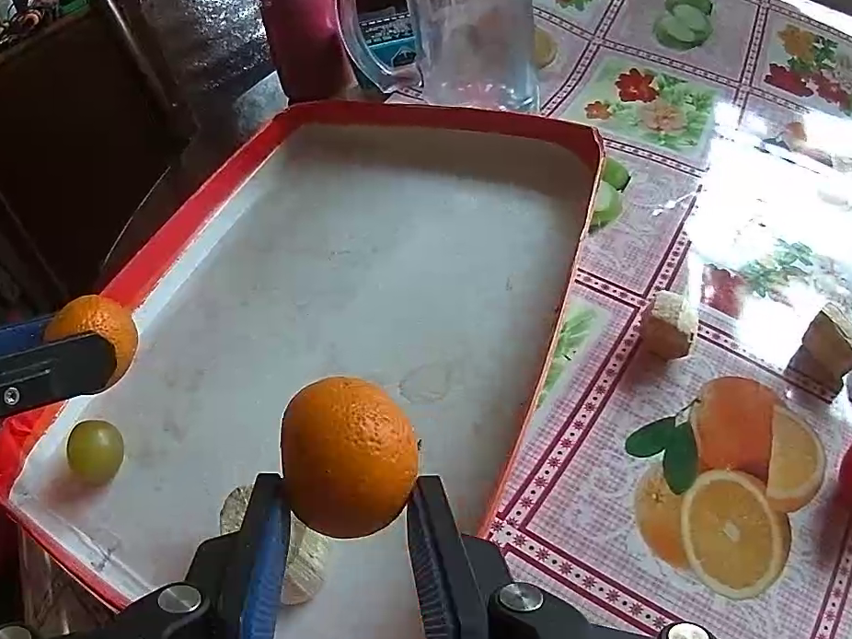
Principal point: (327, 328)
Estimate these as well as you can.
Taking the camera as the origin, where is the yellow-green grape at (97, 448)? Express it as x, y, z in cm along x right, y down, z forward.
Answer:
(-10.0, 4.2, 21.4)
